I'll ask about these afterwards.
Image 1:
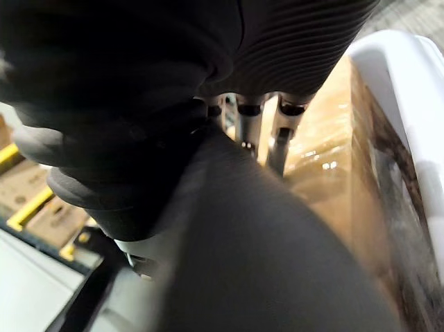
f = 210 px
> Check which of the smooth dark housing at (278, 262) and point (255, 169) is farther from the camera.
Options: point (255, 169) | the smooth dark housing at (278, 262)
point (255, 169)
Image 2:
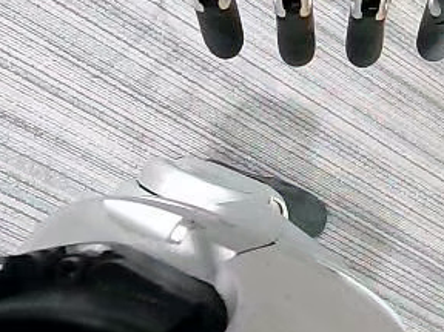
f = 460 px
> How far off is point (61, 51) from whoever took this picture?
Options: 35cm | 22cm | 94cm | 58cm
58cm
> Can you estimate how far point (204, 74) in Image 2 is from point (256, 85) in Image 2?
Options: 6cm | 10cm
6cm
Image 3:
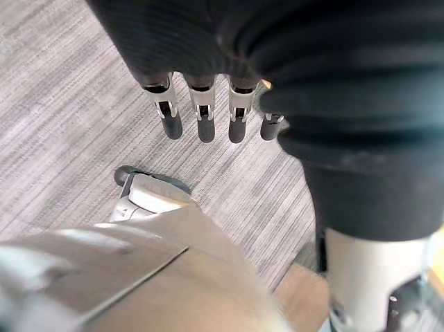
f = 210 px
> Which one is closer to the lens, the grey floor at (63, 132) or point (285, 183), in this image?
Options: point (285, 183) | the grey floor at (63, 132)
the grey floor at (63, 132)
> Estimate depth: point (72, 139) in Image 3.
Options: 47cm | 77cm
47cm
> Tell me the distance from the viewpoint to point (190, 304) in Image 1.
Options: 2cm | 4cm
4cm
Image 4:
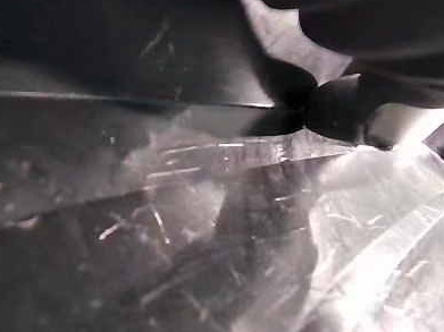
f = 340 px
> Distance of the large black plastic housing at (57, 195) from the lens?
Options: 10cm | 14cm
14cm
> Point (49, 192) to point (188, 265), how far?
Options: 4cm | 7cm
7cm
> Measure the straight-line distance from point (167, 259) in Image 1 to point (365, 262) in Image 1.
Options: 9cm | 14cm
9cm
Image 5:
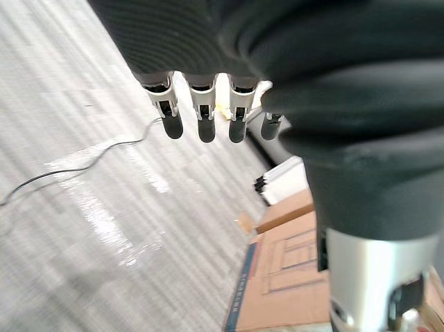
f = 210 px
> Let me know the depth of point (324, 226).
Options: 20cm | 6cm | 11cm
6cm
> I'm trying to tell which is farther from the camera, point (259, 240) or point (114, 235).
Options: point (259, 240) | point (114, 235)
point (259, 240)
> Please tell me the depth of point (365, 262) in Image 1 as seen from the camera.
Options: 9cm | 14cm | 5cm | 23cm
9cm
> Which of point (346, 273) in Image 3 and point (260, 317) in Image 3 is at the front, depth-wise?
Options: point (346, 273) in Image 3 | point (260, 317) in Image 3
point (346, 273) in Image 3
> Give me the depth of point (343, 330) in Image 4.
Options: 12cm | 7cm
12cm
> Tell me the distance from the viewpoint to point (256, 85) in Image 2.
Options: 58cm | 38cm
58cm
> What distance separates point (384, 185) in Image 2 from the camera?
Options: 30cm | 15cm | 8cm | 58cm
58cm
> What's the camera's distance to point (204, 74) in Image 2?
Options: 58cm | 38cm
58cm
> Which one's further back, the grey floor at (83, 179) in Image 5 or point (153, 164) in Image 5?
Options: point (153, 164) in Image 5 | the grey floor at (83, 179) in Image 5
point (153, 164) in Image 5
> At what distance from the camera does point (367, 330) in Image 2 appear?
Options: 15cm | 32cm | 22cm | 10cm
15cm
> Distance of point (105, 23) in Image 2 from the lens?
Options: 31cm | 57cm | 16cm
57cm
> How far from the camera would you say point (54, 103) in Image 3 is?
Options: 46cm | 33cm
46cm
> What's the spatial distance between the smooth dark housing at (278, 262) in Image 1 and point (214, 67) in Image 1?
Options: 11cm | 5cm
5cm
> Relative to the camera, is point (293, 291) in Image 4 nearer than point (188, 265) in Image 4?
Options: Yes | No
Yes
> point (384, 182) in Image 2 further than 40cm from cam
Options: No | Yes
Yes
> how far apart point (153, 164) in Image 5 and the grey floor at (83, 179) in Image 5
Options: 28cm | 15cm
28cm
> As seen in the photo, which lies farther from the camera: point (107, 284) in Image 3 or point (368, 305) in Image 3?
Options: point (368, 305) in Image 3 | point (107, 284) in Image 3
point (107, 284) in Image 3
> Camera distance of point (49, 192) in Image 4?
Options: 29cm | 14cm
14cm
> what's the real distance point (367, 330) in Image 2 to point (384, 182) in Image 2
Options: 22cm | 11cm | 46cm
46cm
